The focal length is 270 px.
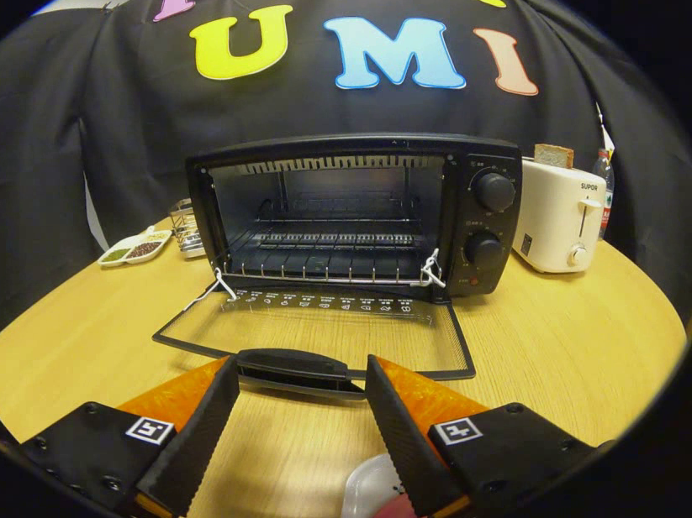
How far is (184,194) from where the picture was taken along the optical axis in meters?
0.70

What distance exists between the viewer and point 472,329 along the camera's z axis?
0.785 ft

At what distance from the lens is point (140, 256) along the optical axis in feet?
1.22

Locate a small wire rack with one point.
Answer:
(184, 226)

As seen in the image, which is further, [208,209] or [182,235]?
[182,235]

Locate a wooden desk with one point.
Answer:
[562,346]

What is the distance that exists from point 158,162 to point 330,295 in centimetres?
75.9

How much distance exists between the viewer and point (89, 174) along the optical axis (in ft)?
1.70

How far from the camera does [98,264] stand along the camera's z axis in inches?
14.58

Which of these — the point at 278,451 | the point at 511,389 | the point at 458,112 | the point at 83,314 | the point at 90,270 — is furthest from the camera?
the point at 458,112

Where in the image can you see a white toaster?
(553, 214)

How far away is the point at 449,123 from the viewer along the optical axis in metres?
0.61

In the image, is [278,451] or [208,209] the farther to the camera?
[208,209]

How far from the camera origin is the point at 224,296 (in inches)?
11.38

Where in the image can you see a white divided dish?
(133,248)

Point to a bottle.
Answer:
[607, 173]

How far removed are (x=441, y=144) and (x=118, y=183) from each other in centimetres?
87.5

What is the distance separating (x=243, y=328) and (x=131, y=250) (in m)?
0.35

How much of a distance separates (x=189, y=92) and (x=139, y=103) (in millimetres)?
205

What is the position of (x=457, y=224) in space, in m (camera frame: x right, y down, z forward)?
(0.104, -0.035, 0.232)

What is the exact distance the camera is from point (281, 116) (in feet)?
1.97

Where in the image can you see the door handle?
(293, 365)

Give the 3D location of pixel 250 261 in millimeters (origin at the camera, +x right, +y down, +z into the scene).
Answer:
(-111, 4, 301)
